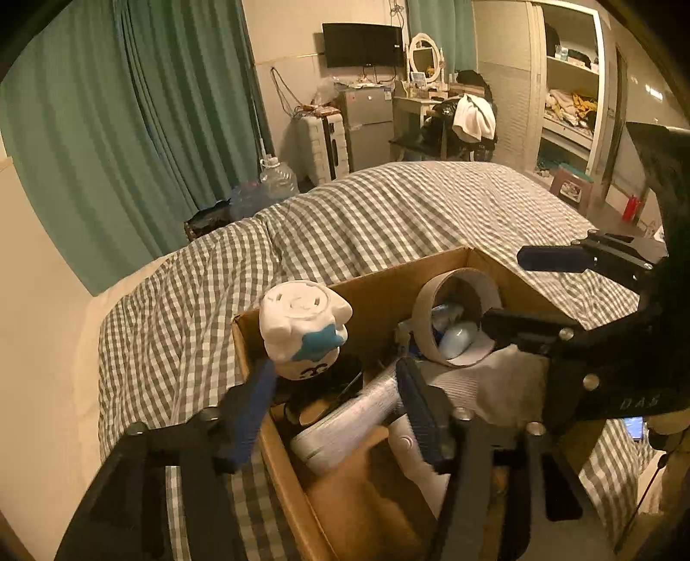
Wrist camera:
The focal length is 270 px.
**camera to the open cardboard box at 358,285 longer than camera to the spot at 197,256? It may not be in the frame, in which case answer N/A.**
No.

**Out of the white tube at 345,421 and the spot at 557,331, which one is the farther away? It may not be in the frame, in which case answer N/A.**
The white tube at 345,421.

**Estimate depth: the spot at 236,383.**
23.8 cm.

